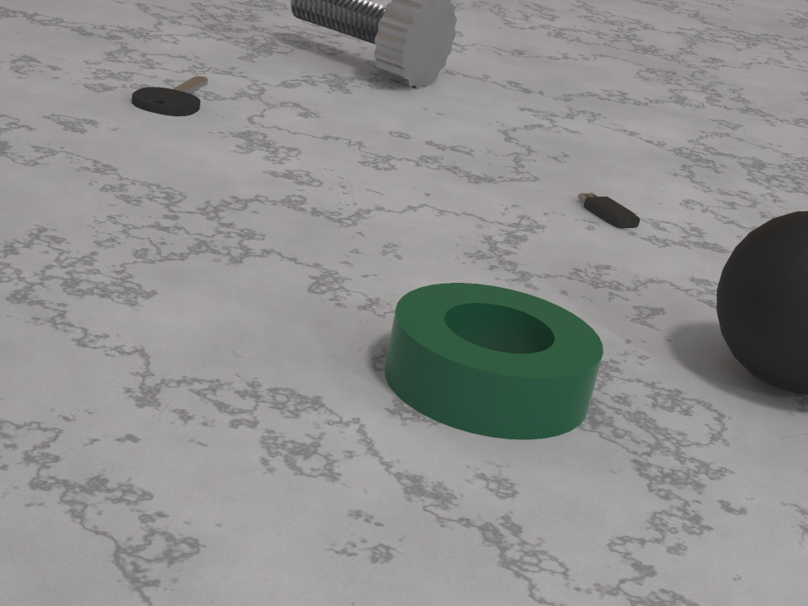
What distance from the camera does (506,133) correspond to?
64.4cm

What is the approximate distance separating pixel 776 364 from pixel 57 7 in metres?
0.446

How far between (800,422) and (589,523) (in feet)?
0.346

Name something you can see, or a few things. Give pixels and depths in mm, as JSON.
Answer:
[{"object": "bolt", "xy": [394, 32], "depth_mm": 663}, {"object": "plug", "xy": [609, 210], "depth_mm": 551}]

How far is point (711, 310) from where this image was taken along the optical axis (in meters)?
0.487

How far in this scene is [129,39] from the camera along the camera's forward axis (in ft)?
2.225

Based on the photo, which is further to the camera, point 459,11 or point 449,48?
point 459,11

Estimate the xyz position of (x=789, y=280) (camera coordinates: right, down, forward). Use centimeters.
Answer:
(11.3, -0.7, 40.5)

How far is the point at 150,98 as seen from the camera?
1.922ft

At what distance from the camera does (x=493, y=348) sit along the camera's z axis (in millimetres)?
414

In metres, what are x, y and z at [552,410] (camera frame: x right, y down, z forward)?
(0.040, 0.029, 0.375)

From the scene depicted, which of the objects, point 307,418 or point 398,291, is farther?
point 398,291

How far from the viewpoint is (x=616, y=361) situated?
43.3 centimetres

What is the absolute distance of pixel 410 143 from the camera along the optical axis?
603 millimetres

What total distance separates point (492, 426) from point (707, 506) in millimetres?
60

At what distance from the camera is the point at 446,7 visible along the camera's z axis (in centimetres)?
68.2

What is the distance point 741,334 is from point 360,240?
14.0 cm

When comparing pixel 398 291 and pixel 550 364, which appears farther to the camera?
pixel 398 291
